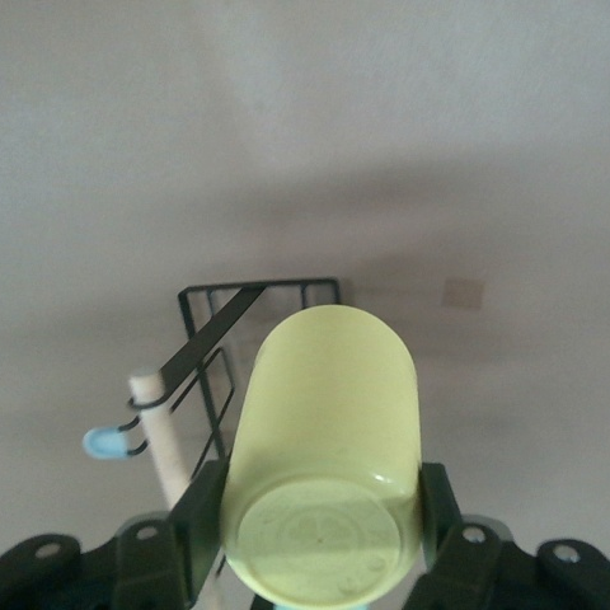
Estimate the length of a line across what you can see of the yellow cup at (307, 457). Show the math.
Actual size ≈ 5.5 cm
Endpoints: (231, 457), (420, 457)
Size in pixels = 420 - 231 = 189 px
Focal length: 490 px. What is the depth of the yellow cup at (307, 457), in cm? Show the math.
Depth = focal length * actual size / size in pixels = 490 * 5.5 / 189 = 14.3 cm
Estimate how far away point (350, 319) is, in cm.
19.9
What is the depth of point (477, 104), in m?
0.328
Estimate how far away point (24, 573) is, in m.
0.099
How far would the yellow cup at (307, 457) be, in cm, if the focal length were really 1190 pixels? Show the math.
Depth = focal length * actual size / size in pixels = 1190 * 5.5 / 189 = 34.6 cm
